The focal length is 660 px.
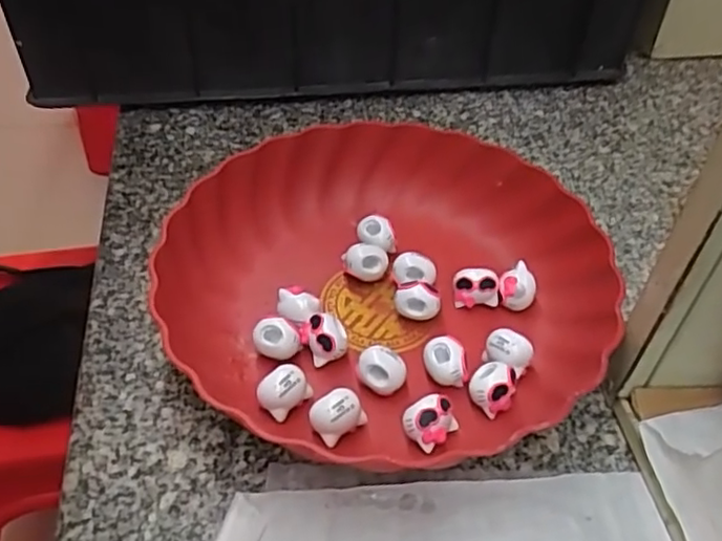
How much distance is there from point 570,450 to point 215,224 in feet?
0.77

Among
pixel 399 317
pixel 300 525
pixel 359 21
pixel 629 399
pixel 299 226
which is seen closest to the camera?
pixel 300 525

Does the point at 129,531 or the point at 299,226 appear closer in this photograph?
the point at 129,531

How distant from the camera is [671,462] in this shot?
30.6cm

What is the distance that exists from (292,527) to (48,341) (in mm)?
402

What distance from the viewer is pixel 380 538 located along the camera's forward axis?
0.29 metres

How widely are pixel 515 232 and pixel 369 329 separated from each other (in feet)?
0.39

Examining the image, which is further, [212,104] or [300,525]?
[212,104]

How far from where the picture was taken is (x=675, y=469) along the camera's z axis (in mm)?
304

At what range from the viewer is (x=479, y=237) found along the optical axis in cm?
43.4

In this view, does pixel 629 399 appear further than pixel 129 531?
Yes

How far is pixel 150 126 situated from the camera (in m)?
0.53

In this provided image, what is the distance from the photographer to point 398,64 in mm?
562

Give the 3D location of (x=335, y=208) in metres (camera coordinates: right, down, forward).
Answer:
(-0.017, -0.042, 0.446)

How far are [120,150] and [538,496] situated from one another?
15.05 inches

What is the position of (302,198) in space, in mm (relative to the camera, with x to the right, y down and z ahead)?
(-39, -48, 440)

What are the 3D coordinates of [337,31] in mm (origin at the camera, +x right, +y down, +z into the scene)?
(-19, -194, 537)

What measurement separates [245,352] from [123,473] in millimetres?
86

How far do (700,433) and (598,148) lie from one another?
0.894 feet

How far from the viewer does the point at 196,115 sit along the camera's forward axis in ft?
1.75

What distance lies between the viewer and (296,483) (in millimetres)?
313

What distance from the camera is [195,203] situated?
0.39m

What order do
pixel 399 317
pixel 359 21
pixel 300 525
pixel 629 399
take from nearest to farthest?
pixel 300 525, pixel 629 399, pixel 399 317, pixel 359 21
